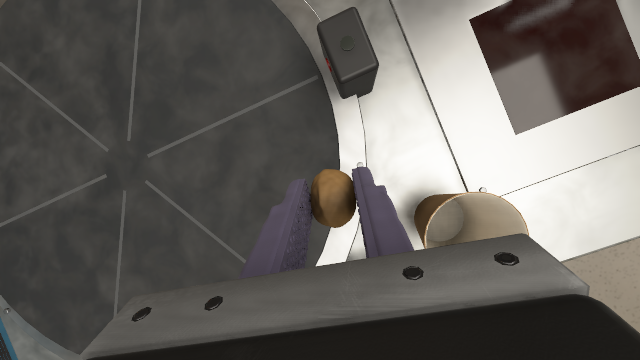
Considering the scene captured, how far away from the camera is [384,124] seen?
1.094ft

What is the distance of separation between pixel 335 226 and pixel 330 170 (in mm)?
36

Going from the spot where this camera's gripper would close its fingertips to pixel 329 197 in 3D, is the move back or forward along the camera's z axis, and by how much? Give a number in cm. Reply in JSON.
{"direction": "back", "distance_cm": 2.2}

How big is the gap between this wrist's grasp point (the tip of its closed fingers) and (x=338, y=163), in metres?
0.120

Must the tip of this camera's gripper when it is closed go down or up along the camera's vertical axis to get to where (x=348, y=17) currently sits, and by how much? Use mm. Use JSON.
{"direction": "up", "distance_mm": 150}

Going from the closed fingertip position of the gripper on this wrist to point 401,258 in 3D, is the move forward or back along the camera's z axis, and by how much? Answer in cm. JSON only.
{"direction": "back", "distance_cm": 11.5}

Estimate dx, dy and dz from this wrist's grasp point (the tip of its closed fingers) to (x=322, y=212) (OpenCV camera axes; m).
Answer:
(-0.007, 0.013, -0.020)

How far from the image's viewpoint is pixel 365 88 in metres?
0.300

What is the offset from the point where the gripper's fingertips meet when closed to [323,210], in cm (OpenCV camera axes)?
(-0.6, 1.2, -2.1)

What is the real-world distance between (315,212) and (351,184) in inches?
1.11

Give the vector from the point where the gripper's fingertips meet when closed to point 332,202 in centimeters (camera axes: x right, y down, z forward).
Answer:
(-0.1, 0.7, -2.2)

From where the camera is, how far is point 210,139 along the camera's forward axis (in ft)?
1.043

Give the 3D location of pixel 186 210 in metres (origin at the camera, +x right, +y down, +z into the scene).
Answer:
(-0.157, 0.036, 0.326)

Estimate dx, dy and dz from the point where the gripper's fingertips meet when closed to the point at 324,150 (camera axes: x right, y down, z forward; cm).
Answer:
(-0.3, -3.9, 11.8)

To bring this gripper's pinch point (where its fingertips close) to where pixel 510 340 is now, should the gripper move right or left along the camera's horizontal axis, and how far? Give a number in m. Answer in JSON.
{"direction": "right", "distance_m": 0.023}

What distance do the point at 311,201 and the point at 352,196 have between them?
26mm

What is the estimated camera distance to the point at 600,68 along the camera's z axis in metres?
0.298

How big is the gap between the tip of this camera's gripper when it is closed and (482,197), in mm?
155

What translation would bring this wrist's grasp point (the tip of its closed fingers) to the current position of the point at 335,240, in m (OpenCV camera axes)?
(0.010, 0.063, 0.134)

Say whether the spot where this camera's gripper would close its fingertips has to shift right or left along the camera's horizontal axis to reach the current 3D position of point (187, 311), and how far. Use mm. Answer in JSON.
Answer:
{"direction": "left", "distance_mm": 42}
